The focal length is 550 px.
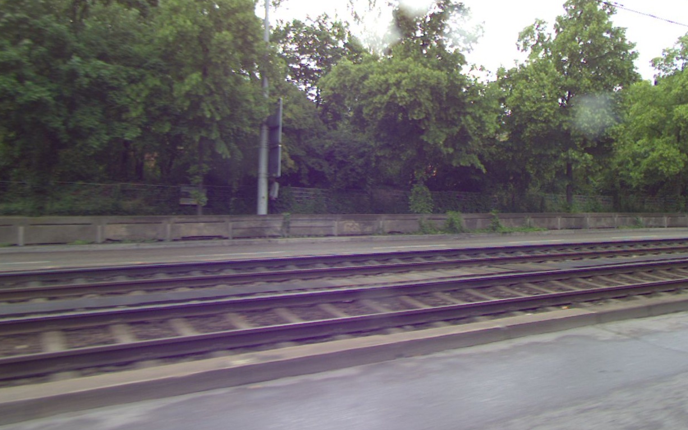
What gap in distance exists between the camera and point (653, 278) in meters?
9.02

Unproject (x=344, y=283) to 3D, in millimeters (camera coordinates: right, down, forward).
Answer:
(11, 908, 7689)

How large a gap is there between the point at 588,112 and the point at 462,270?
21.2 metres

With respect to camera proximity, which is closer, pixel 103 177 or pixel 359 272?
pixel 359 272

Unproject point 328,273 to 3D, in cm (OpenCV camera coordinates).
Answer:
(-29, 98, 973)

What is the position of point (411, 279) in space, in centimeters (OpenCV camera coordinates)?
(102, 93, 841)

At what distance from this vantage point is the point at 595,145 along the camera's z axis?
29.3 metres

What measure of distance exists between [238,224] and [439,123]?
35.2 feet

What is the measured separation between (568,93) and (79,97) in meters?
24.0

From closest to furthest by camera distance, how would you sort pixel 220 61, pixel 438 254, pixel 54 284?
1. pixel 54 284
2. pixel 438 254
3. pixel 220 61

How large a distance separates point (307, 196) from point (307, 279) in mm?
19299

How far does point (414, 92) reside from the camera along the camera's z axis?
2243 cm

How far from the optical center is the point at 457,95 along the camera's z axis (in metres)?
24.5

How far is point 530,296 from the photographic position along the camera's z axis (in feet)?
24.7

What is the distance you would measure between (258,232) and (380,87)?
905 cm

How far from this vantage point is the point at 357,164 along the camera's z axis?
27.4 m

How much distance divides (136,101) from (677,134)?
34435 millimetres

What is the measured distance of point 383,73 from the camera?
913 inches

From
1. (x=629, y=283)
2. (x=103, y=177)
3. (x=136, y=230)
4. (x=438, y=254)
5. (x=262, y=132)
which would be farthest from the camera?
(x=103, y=177)

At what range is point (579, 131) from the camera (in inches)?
1131

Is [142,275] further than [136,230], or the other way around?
[136,230]

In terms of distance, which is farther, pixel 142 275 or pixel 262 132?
pixel 262 132

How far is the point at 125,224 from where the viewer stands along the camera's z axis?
1758 centimetres
